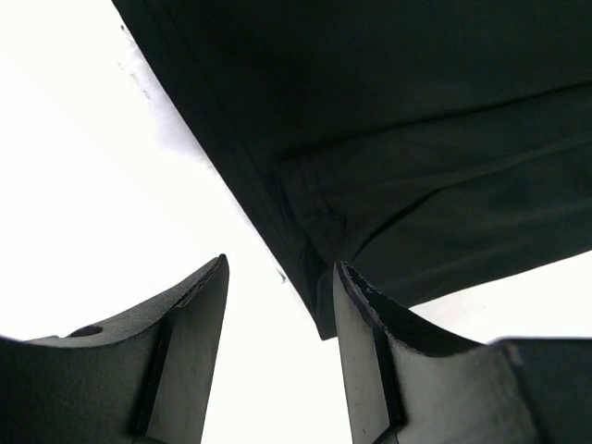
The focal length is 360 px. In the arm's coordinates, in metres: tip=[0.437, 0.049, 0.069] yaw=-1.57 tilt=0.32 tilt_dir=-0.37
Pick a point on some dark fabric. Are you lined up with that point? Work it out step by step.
Dark fabric: at (284, 88)
Spot straight below the gripper: (272, 203)
Gap right in the picture ≈ 0.007 m
Gap up in the picture ≈ 0.059 m
Picture right, in the arm's axes = (cos(yaw), sin(yaw)) = (cos(-1.57), sin(-1.57)) = (0.001, -1.000)
Picture up, in the arm's axes = (-sin(yaw), cos(yaw)) = (1.000, 0.001)
Move = gap right × picture right + gap up × picture up = 0.007 × (0.001, -1.000) + 0.059 × (1.000, 0.001) = (0.059, -0.007) m
New position = tip + move = (0.437, 0.049) + (0.059, -0.007) = (0.496, 0.042) m
Length of the move = √(0.059² + (-0.007)²) = 0.059 m
Lined up (within 0.02 m)? 0.059 ≥ 0.02, so no
